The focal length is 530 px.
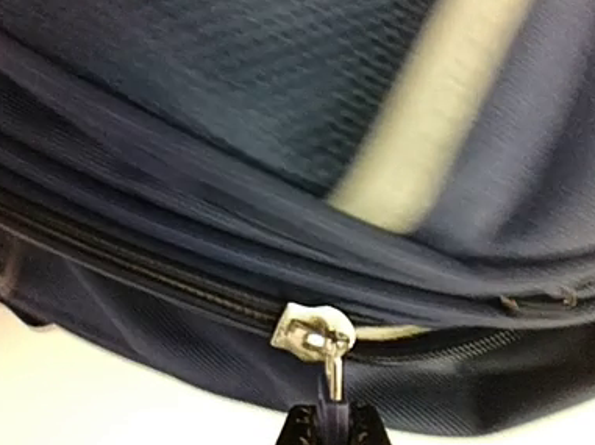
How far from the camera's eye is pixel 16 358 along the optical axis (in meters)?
0.211

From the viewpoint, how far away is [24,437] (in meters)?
0.221

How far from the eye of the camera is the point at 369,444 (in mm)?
81

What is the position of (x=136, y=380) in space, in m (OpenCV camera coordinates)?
(-0.067, 0.066, 0.210)

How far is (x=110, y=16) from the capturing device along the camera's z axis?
3.22 inches

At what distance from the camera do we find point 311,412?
91 millimetres

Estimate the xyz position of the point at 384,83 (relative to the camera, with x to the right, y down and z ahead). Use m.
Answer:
(0.015, -0.024, 0.090)

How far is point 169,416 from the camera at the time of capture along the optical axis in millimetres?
213

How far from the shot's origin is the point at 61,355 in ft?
0.685

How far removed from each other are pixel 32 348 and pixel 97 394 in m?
0.034

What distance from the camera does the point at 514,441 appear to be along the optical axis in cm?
21.2

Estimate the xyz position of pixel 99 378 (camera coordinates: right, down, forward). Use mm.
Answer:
(-84, 67, 210)

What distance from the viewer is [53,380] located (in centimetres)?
21.2
